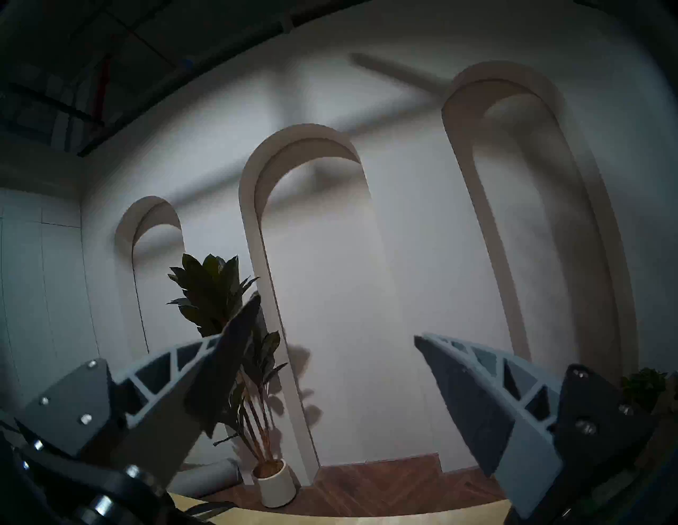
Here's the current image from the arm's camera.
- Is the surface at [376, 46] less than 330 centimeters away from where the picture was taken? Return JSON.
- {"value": true}
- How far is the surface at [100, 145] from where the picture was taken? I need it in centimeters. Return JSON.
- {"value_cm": 203.3}
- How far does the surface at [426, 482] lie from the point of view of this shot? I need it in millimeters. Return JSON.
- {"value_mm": 1205}
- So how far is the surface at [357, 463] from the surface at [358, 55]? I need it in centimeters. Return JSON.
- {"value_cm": 263.2}
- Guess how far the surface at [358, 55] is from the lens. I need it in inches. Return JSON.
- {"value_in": 58.0}
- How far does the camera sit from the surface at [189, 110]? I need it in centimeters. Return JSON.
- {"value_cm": 176.9}
